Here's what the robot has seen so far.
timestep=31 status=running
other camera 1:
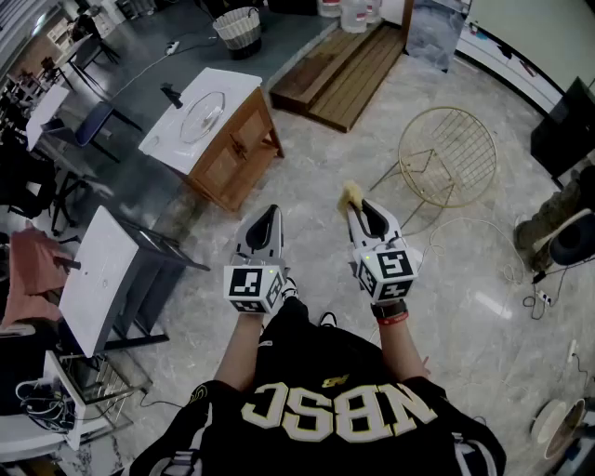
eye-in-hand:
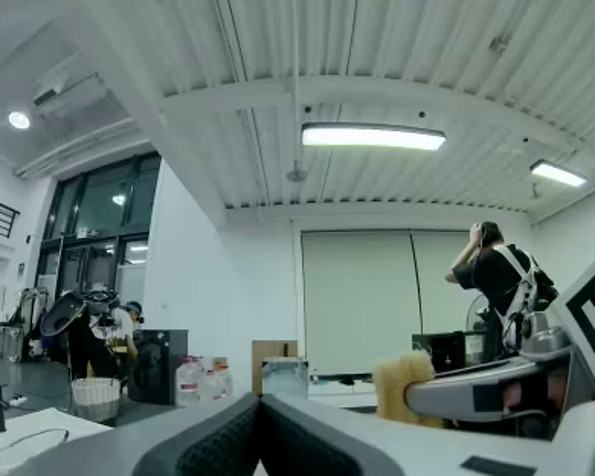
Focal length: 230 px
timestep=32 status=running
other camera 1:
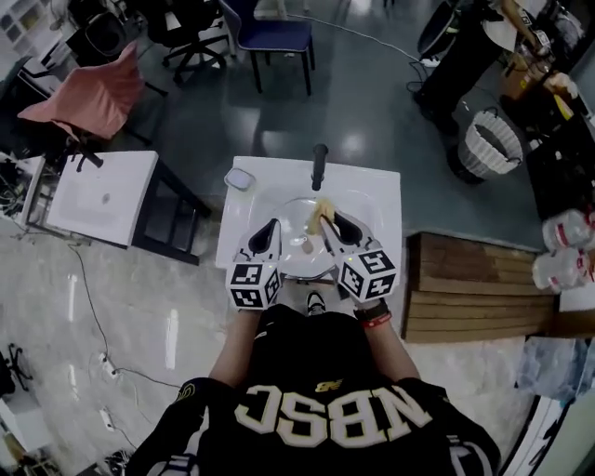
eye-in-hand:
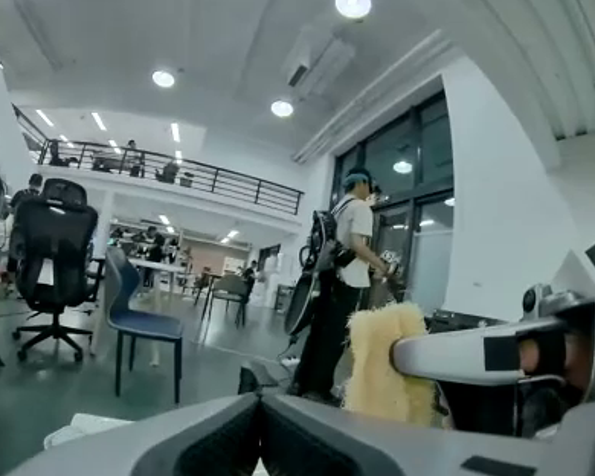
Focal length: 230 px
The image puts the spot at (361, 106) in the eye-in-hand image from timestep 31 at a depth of 1.80 m.
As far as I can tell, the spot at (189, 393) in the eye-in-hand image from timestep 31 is 1.77 m from the camera.
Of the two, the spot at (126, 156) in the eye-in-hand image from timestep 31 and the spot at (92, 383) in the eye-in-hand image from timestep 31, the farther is the spot at (126, 156) in the eye-in-hand image from timestep 31.
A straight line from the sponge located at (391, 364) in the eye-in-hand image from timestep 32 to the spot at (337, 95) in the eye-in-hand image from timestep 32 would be 5.14 m long.
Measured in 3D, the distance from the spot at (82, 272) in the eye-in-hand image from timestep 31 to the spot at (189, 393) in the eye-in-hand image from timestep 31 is 3.16 m.
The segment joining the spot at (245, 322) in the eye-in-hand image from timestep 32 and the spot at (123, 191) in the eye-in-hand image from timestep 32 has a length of 4.09 m.
